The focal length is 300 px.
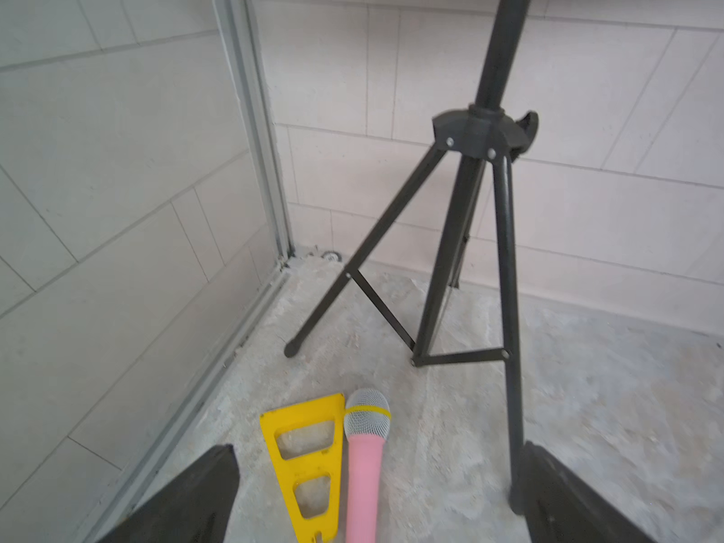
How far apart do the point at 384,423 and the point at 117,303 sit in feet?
0.939

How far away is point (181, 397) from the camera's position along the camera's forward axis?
1.269 ft

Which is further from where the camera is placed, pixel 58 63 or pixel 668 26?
pixel 668 26

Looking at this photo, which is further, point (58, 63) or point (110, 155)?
point (110, 155)

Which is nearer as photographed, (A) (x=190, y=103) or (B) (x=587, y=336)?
(A) (x=190, y=103)

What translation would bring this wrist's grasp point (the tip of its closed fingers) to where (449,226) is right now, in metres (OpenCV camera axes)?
(0.071, -0.090, 0.168)

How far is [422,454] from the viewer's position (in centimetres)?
31.0

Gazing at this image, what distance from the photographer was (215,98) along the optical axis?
37.9 centimetres

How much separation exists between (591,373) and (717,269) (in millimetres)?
224

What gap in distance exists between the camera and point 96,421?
0.307 meters

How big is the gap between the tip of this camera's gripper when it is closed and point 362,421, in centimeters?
21.9

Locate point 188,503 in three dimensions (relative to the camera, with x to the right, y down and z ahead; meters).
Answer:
(-0.040, 0.050, 0.070)

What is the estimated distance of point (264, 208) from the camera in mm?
507

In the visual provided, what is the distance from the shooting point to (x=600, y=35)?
11.84 inches

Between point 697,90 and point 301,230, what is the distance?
0.535m

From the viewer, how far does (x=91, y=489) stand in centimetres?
30.8

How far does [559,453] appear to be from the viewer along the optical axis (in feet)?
1.007

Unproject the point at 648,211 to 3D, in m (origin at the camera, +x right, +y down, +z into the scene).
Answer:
(0.370, -0.072, 0.375)

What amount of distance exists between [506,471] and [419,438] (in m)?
0.092

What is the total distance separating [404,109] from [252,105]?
20.3cm

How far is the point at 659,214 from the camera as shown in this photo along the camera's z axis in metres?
0.373

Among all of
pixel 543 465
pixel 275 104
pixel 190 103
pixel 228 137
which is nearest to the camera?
pixel 543 465

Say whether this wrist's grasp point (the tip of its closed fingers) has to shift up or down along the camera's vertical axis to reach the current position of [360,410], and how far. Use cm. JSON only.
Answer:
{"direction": "down", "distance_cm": 7.7}

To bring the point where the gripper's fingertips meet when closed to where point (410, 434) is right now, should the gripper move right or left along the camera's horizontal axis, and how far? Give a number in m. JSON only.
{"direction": "right", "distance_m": 0.049}

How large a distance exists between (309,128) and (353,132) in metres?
0.067

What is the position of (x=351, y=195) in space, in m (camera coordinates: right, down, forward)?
(-0.016, -0.112, 0.489)

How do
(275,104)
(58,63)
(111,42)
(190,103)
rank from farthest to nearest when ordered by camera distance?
(275,104), (190,103), (111,42), (58,63)
